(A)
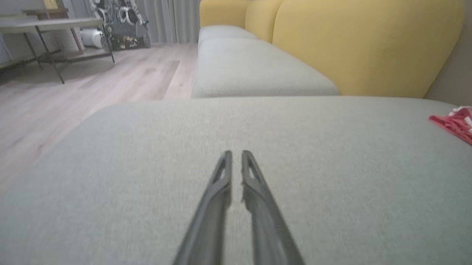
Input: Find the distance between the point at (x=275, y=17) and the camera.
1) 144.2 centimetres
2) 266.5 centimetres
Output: 1
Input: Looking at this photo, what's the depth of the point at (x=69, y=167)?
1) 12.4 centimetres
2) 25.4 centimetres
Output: 2
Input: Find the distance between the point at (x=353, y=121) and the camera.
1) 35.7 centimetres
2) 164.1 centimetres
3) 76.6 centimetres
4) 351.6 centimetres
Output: 1
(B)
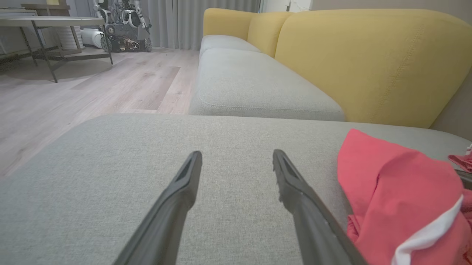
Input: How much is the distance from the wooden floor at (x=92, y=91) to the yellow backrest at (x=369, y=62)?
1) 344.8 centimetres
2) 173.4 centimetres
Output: 2
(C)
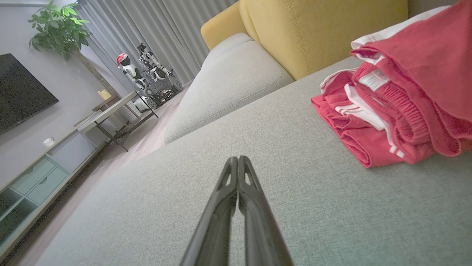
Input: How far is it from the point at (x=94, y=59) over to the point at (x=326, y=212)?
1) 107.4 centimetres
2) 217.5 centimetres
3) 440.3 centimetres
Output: 3
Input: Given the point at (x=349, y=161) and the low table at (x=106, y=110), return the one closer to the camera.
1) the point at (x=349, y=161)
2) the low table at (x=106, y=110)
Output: 1
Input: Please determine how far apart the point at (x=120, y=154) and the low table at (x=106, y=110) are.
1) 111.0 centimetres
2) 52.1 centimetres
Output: 2
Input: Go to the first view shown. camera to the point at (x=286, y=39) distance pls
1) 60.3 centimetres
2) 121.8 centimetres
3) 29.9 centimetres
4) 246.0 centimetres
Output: 2
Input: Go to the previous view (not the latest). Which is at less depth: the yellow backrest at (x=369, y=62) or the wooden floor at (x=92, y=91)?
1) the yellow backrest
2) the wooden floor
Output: 1
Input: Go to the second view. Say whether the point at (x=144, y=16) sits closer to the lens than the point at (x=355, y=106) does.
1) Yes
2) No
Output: 2
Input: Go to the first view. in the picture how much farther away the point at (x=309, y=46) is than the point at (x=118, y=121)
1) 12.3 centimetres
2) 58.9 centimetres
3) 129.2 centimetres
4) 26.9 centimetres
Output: 2
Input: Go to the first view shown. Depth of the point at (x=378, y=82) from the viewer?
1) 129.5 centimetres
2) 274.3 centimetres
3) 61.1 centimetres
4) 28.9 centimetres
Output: 3
